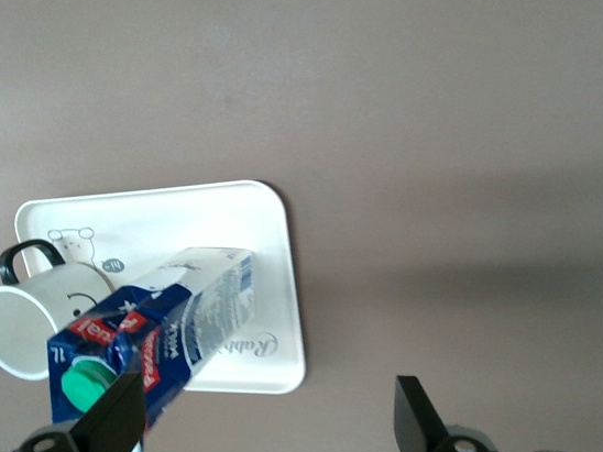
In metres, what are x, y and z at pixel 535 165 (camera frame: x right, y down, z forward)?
(0.186, -0.048, 0.337)

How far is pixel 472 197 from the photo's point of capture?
1.161ft

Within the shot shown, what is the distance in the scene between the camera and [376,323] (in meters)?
0.40

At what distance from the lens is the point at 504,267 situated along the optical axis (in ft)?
1.19

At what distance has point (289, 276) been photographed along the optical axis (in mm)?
407

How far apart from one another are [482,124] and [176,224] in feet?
0.96

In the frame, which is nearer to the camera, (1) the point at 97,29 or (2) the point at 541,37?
(2) the point at 541,37

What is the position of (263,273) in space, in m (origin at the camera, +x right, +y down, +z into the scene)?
(-0.037, 0.046, 0.414)

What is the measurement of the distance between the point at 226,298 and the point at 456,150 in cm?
22.8

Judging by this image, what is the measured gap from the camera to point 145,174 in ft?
1.38

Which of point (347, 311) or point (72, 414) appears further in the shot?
point (347, 311)

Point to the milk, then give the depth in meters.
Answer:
(157,334), 0.272 meters

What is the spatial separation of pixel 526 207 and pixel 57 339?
35.4cm

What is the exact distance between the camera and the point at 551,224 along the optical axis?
0.34m

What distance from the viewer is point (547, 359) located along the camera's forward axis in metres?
0.37

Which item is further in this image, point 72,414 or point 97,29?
point 97,29

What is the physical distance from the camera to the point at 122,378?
13.7 centimetres

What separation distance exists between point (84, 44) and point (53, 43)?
0.114 ft
